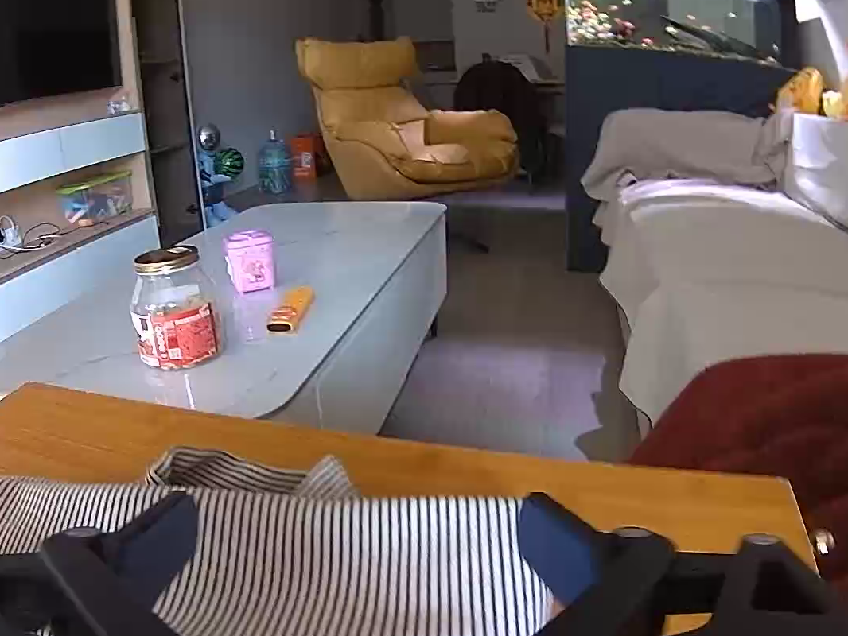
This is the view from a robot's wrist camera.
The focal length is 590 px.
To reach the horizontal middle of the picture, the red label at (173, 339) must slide right.
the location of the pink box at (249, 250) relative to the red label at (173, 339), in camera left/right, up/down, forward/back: 0.05 meters right, 0.16 meters up and 0.24 meters forward
